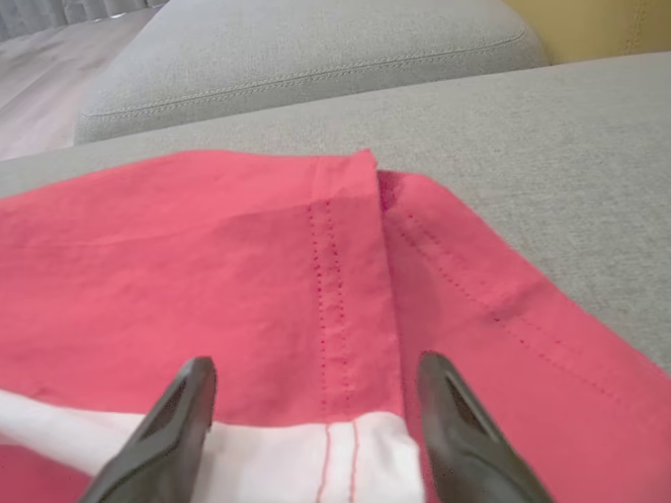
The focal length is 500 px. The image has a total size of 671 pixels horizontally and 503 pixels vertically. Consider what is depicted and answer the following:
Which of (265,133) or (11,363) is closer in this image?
(11,363)

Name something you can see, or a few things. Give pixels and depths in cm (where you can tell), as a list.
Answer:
- white striped hem [320, 478]
- red cloth [227, 240]: 14.4 cm

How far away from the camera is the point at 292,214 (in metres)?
0.14

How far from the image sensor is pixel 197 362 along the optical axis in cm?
9.7

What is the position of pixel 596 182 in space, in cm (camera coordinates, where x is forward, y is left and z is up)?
(21.0, -10.4, 2.7)

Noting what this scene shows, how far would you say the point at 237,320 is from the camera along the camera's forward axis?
12.8cm

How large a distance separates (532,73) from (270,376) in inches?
12.16

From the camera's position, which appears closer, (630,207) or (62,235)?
(62,235)

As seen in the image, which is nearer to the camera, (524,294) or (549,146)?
(524,294)

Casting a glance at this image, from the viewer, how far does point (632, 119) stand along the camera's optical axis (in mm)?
257

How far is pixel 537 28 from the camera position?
656 mm

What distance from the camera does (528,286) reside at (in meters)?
0.13

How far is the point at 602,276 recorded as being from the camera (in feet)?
0.54

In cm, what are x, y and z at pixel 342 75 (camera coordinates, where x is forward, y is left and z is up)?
(56.0, -0.6, 18.3)

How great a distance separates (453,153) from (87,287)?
173 millimetres

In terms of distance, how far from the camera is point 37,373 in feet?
0.40

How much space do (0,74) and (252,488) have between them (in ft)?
10.32
